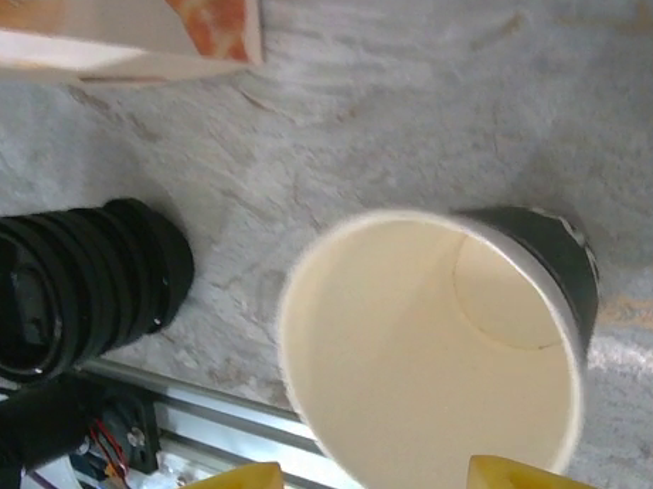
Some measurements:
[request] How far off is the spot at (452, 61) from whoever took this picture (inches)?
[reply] 9.3 in
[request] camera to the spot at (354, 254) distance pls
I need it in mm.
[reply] 169 mm
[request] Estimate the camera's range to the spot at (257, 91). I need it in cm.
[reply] 30.5 cm
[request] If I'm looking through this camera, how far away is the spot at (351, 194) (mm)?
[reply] 280 mm
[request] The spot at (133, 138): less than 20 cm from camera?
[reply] No
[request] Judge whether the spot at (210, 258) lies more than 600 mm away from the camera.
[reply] No
